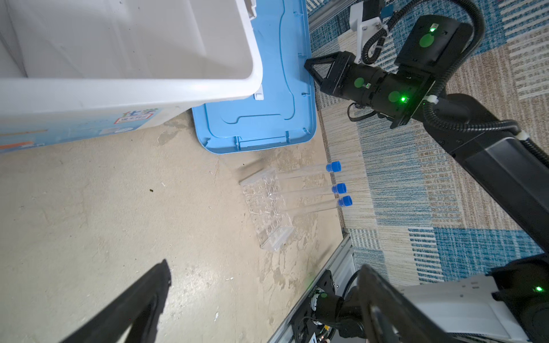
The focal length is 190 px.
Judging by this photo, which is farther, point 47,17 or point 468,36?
point 468,36

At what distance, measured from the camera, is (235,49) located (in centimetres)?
17.8

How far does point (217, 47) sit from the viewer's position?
189 millimetres

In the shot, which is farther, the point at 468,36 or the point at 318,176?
the point at 318,176

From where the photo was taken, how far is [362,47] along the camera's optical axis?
32.1 cm

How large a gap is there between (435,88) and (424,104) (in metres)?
0.020

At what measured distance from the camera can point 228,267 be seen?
0.321 meters

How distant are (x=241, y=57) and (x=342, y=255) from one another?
2.193 feet

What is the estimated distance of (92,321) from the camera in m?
0.062

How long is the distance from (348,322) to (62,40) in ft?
1.972

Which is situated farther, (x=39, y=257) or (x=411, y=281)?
(x=411, y=281)

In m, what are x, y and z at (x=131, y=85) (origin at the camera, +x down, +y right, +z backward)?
(-0.037, -0.066, -0.096)

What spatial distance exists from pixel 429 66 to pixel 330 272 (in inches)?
20.04

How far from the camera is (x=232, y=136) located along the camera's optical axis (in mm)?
333

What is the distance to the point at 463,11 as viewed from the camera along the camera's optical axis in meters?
0.455

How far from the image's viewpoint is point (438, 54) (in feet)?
0.832

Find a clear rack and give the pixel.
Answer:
(267,208)

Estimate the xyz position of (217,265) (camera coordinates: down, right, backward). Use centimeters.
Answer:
(14.9, -7.4, -30.6)
